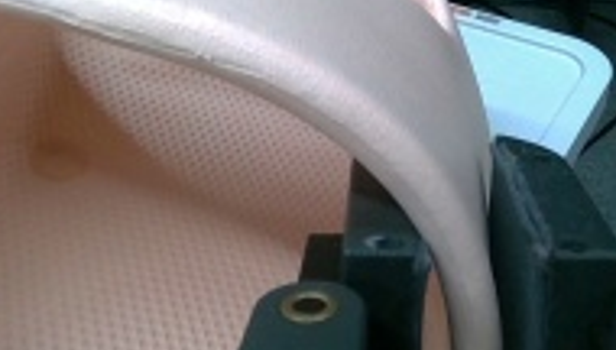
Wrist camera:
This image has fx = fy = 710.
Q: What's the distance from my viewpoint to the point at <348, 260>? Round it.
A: I'd say 0.08 m.
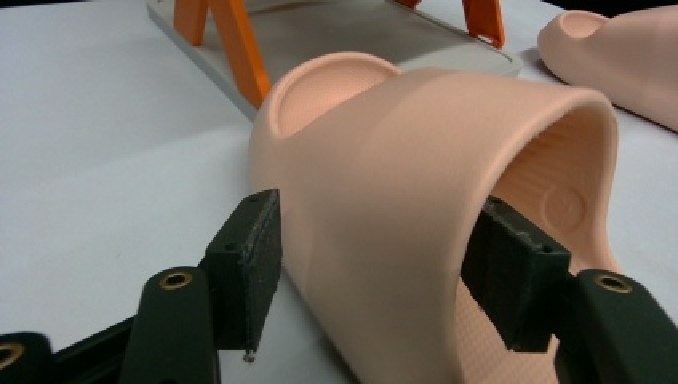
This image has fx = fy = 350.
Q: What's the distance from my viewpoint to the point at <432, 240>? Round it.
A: I'd say 0.07 m.
